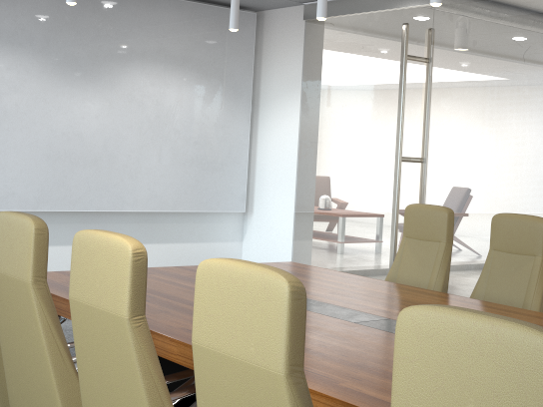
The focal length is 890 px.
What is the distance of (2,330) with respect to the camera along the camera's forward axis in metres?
3.91

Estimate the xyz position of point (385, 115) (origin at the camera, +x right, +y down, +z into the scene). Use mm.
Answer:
(1201, -929, 9251)

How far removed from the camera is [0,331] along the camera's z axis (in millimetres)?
3935

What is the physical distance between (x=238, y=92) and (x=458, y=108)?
126 inches

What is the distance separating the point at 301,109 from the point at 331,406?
746 centimetres

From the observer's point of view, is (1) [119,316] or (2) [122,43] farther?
(2) [122,43]

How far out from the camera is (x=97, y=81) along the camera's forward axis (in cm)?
957

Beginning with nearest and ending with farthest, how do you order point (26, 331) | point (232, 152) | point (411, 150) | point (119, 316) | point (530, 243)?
point (119, 316) < point (26, 331) < point (530, 243) < point (411, 150) < point (232, 152)

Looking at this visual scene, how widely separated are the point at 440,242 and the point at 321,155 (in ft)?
12.5

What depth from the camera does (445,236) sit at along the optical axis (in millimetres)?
6352

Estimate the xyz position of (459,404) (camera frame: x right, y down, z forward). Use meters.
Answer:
(0.39, 0.41, 1.85)

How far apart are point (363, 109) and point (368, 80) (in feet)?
1.04

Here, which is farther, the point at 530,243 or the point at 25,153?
the point at 25,153

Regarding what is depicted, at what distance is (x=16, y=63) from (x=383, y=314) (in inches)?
224

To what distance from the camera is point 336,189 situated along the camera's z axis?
32.3 ft

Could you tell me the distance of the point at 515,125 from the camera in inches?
314

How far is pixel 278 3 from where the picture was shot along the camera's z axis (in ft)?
34.0

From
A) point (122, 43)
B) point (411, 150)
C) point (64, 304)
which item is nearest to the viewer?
point (64, 304)

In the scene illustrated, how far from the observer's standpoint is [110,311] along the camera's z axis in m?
3.02

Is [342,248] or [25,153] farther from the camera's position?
[342,248]

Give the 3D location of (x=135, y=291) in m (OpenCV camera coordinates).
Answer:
(-0.45, 0.29, 2.94)

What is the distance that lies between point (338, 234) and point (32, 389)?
248 inches

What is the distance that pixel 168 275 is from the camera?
18.7ft
